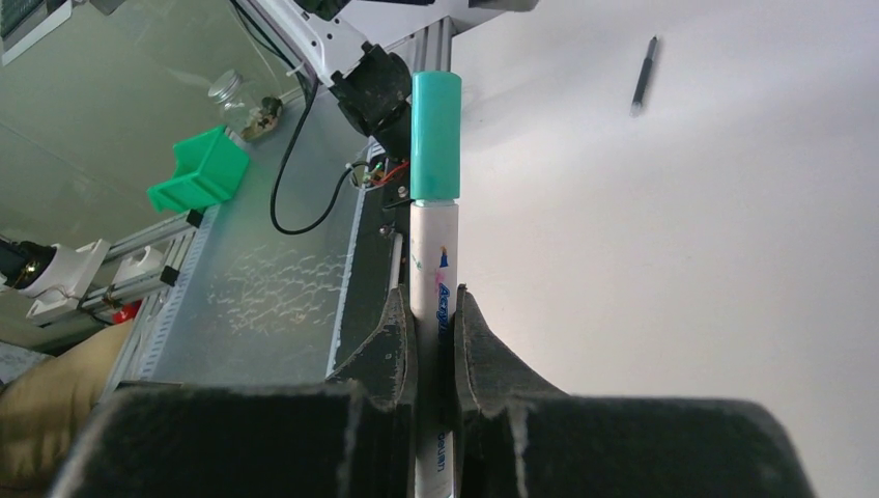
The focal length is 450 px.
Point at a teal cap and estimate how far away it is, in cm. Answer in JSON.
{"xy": [434, 83], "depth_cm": 10.4}
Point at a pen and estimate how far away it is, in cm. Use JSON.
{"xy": [651, 47], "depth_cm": 49.7}
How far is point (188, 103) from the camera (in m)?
1.138
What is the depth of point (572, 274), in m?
0.403
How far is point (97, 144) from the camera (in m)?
1.246
